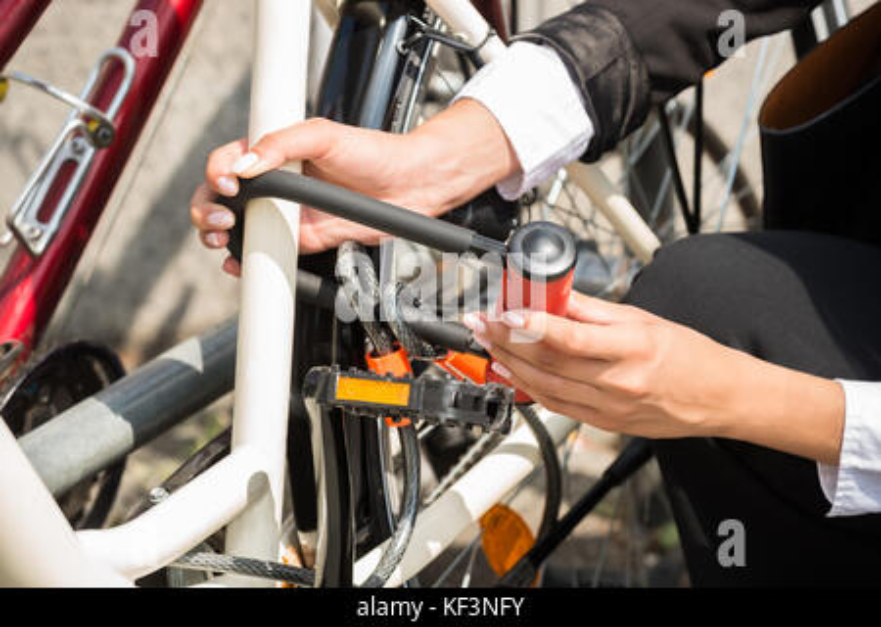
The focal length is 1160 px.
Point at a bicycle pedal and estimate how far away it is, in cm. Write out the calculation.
Position in the image: (412, 398)
Opposite edges: (304, 385), (510, 410)
Apparent size = sqrt((510 - 304)**2 + (410 - 385)**2) = 208 px
Physical size ~ 11.6 cm
Distance from the camera = focal length * physical size / apparent size = 1160 * 11.6 / 208 = 64.7 cm
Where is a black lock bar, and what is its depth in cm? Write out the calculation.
Position in the image: (367, 212)
Opposite edges: (241, 179), (506, 251)
Apparent size = sqrt((506 - 241)**2 + (251 - 179)**2) = 275 px
Physical size ~ 15.3 cm
Distance from the camera = focal length * physical size / apparent size = 1160 * 15.3 / 275 = 64.5 cm
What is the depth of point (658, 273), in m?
0.829
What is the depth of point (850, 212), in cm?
93.9
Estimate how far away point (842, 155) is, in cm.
90.2
